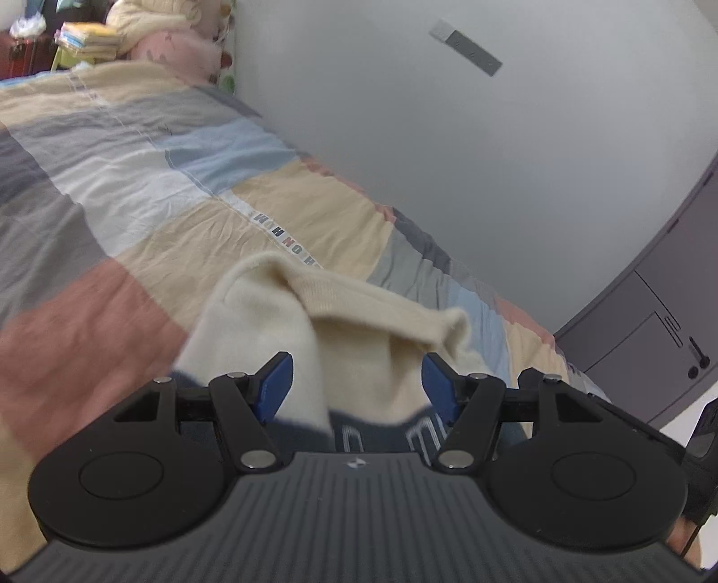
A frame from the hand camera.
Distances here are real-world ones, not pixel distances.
The Euclidean distance from the spot at pixel (x=373, y=123) to the spot at pixel (x=361, y=305) measures 142.4 centimetres.
The spot at pixel (x=367, y=167) and the spot at pixel (x=224, y=387) are 166.7 centimetres apart.
The Euclidean distance from the spot at pixel (x=287, y=185) to the spot at pixel (x=381, y=406) measures 40.7 centimetres.
Between the spot at pixel (x=373, y=123) and the spot at pixel (x=381, y=406), the greater distance from the camera belongs to the spot at pixel (x=373, y=123).
Seen from the camera, the spot at pixel (x=629, y=249) lies at a depth of 147.6 centimetres.
Seen from the camera, the spot at pixel (x=287, y=185) lies at a depth of 57.0 centimetres.
Looking through the camera, the spot at pixel (x=367, y=167) is about 164.4 centimetres away.
The camera sees the spot at pixel (x=224, y=387) at a depth of 9.1 centimetres.
